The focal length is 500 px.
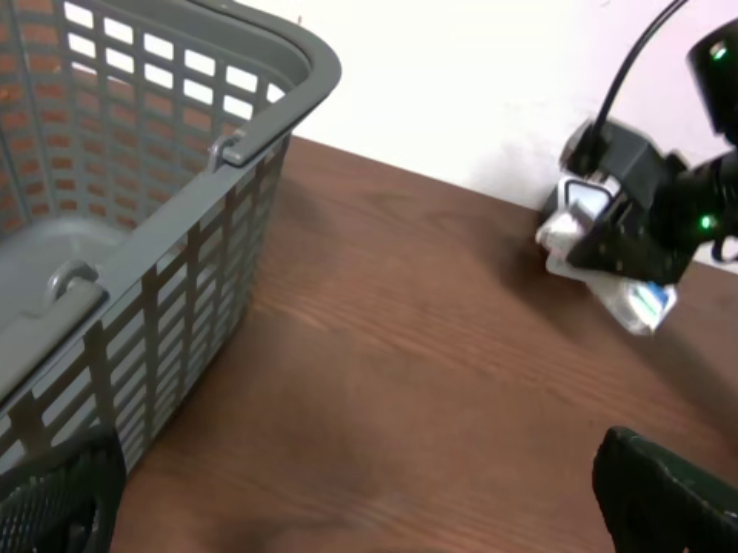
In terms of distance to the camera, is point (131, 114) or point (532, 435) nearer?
point (131, 114)

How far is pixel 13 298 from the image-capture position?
427 mm

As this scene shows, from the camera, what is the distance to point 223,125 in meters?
0.386

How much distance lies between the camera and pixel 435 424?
0.471 metres

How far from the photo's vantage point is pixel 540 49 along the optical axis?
24.61 inches

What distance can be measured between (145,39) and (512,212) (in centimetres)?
54.5

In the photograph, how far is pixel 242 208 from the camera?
293mm

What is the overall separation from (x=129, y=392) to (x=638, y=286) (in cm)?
41.3

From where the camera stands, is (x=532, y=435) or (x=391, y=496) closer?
(x=391, y=496)

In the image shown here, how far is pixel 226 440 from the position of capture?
0.412m

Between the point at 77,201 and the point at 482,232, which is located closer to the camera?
the point at 77,201

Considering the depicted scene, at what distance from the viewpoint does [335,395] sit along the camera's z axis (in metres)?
0.467

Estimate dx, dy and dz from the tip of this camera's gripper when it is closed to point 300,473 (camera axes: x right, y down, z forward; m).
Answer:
(-0.053, 0.129, 0.313)

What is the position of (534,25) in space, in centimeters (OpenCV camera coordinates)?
(20.0, -30.6, 60.8)

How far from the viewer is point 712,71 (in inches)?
12.44

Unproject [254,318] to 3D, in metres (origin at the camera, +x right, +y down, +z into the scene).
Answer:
(-0.117, 0.043, 0.506)

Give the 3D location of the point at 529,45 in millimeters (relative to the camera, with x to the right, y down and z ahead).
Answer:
(200, -289, 625)

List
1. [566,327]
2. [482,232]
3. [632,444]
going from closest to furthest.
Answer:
1. [632,444]
2. [566,327]
3. [482,232]

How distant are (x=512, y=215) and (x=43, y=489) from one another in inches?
28.79

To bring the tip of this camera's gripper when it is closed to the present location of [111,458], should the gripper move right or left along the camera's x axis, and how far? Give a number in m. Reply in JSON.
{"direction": "left", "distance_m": 0.047}

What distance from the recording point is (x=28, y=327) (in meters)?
0.143

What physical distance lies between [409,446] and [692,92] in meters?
0.557

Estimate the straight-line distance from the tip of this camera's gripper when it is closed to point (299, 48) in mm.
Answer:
299

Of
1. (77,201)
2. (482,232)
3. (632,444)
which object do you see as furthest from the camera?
(482,232)

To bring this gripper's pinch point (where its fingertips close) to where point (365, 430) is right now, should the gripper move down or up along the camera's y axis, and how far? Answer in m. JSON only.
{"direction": "down", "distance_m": 0.105}

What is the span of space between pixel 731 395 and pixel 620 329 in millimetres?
139

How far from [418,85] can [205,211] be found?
547mm
